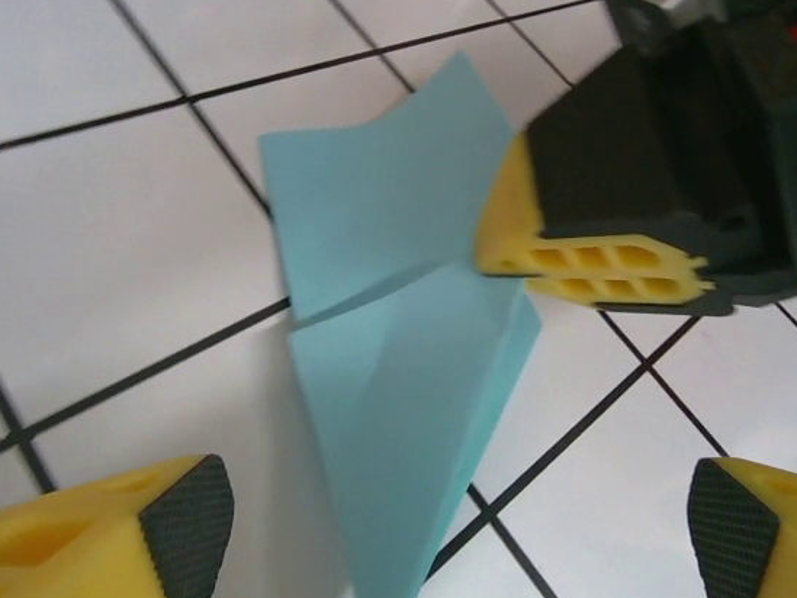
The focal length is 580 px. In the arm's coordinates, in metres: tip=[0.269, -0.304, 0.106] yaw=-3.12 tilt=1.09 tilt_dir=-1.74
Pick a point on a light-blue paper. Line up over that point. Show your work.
Light-blue paper: pixel (356, 243)
Where the gripper would land: (346, 561)
Error right in the picture ≈ -0.009 m
Error up in the picture ≈ 0.113 m
Picture right, in the arm's axes = (cos(yaw), sin(yaw)) = (cos(-3.12), sin(-3.12)) = (-1.000, -0.022)
Picture up, in the arm's axes = (-sin(yaw), cos(yaw)) = (0.022, -1.000)
Move = error right × picture right + error up × picture up = -0.009 × (-1.000, -0.022) + 0.113 × (0.022, -1.000) = (0.011, -0.113) m
Target = tip + move = (0.269, -0.304) + (0.011, -0.113) = (0.280, -0.417) m
Distance to move = √(0.011² + (-0.113)²) = 0.114 m
Lined up before moving (within 0.02 m)? 0.114 ≥ 0.02, so no
